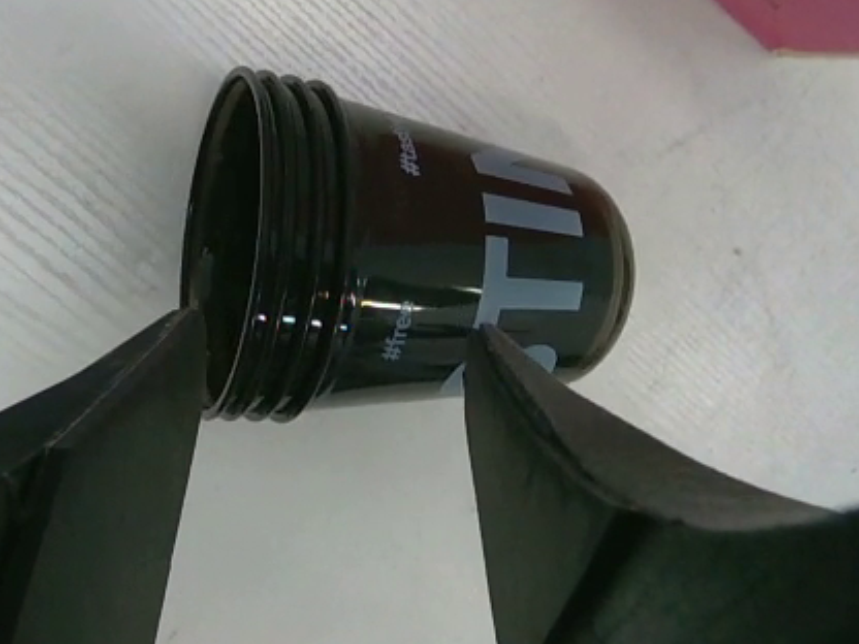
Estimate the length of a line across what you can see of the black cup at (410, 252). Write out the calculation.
True span ≈ 12.6 cm
Edge pixels: (184, 241), (632, 263)
Apparent span = √((632 − 184)² + (263 − 241)²) = 449 px
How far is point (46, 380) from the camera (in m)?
0.253
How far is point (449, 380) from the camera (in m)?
0.199
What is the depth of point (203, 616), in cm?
28.1
